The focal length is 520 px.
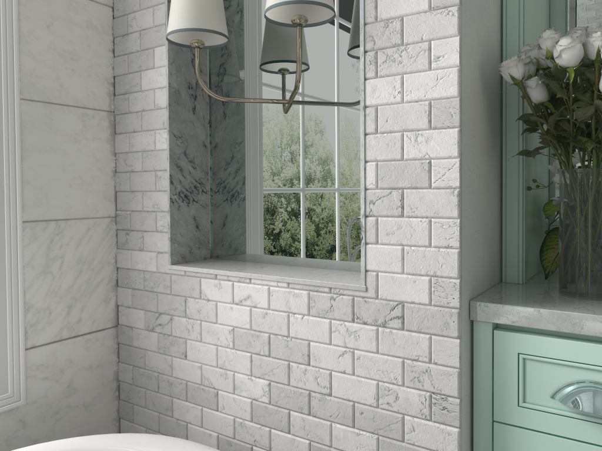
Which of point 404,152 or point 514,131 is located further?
point 514,131

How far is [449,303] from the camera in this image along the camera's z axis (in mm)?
1163

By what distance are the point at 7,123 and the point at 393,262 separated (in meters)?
1.17

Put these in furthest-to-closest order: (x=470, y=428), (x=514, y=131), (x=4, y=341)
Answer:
(x=4, y=341) > (x=514, y=131) > (x=470, y=428)

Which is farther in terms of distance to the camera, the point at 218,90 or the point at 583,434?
the point at 218,90

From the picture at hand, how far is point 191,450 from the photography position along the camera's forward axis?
129 centimetres

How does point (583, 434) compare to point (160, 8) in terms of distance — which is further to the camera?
point (160, 8)

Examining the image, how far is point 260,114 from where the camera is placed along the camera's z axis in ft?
5.54

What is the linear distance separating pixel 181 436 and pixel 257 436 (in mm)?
320

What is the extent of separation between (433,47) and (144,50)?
1.00 metres

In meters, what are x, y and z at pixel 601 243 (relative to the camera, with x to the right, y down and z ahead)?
(0.69, 0.09, 1.19)

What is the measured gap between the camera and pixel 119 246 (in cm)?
182

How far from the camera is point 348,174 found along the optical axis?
1508 mm

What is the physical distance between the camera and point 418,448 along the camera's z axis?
1.21m

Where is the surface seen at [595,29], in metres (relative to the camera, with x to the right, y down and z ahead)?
(0.68, -0.40, 1.20)

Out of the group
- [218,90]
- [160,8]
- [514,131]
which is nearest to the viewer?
[514,131]

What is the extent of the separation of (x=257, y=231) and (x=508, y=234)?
76cm

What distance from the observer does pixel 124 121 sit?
1788 millimetres

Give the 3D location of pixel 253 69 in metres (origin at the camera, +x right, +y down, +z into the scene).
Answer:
(-0.16, -0.44, 1.70)

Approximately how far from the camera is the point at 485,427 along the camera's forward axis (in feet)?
3.95

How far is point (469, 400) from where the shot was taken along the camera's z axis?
48.0 inches

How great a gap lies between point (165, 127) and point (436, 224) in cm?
94

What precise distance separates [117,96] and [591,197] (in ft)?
4.87
